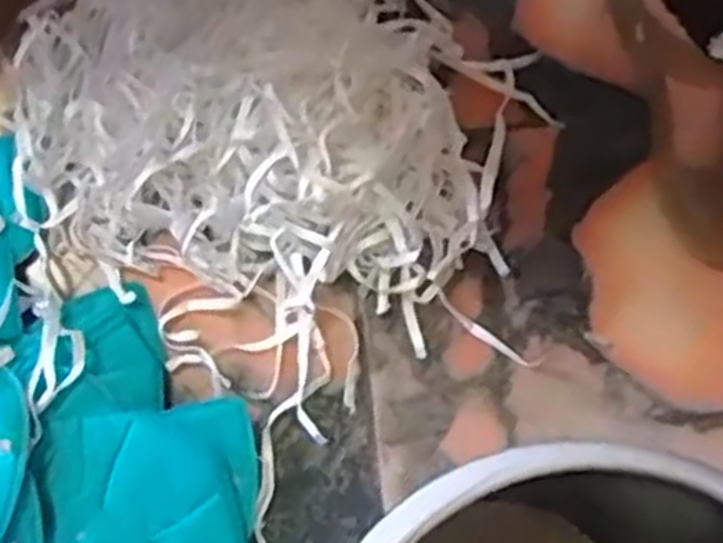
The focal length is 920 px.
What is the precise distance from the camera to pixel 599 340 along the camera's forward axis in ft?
2.179

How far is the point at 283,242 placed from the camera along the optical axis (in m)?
0.635

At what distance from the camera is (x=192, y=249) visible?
641 mm

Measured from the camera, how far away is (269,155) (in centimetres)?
62.8

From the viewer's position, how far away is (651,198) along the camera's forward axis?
0.675 meters

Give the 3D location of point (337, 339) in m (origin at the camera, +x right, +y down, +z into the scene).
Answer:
(-0.018, 0.047, 0.645)

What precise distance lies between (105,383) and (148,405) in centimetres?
3.2

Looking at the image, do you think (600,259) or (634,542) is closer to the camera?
(634,542)

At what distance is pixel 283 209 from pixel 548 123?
0.691ft

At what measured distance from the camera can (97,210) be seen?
0.639 metres

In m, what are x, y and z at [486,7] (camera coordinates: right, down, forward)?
(0.094, -0.202, 0.715)

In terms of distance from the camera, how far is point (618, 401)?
0.663 m

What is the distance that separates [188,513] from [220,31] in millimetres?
330

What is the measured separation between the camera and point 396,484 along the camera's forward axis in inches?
24.93

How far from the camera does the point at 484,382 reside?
0.657m

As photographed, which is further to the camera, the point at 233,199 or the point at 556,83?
the point at 556,83

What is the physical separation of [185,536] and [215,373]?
0.108 m

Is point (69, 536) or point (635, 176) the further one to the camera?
point (635, 176)

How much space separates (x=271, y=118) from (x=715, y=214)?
12.36 inches

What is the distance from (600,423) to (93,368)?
35.0cm

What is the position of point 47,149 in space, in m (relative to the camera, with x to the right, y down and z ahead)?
(-0.226, -0.087, 0.642)
